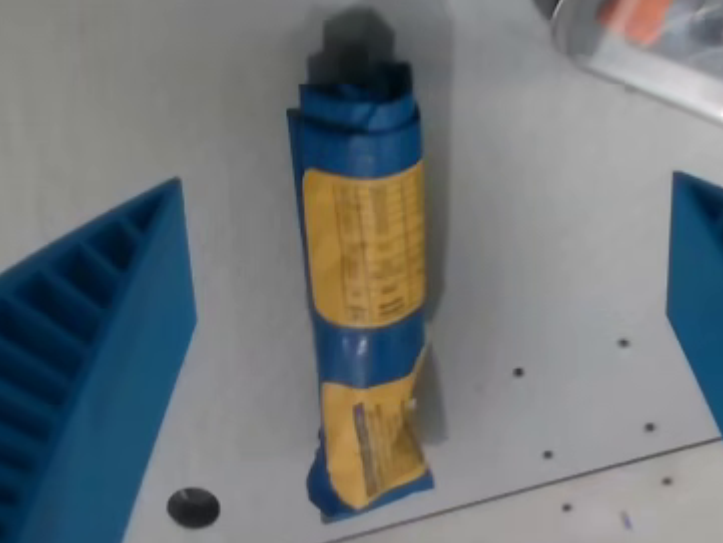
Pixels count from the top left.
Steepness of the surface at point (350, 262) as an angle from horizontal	19°
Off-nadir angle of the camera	31°
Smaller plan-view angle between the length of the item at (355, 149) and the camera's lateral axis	88°
